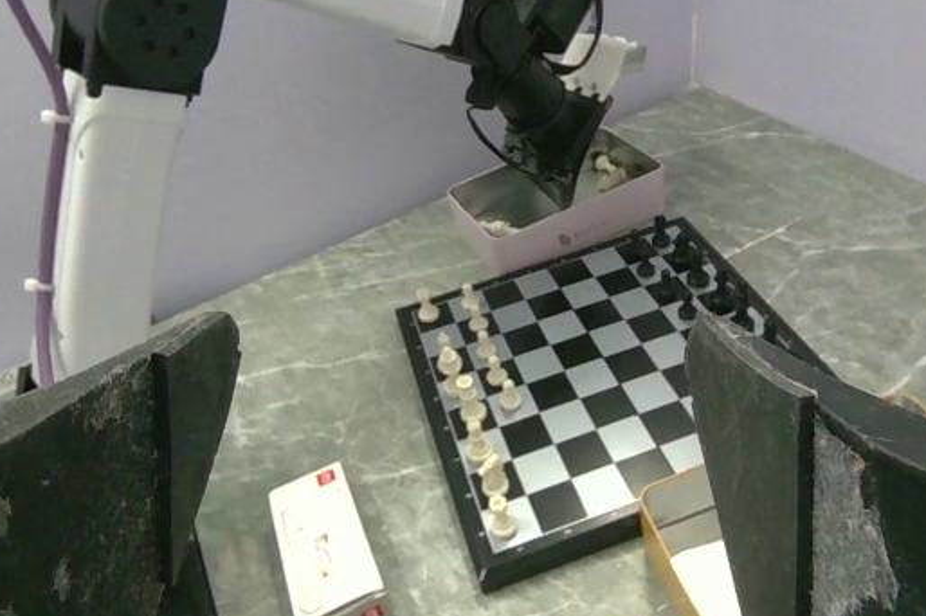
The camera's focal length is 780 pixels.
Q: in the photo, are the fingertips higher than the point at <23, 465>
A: Yes.
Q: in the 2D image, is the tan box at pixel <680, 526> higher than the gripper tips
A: No.
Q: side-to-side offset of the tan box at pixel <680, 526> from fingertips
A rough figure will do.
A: 12 cm right.
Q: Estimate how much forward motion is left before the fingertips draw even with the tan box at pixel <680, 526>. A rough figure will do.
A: About 9 cm.
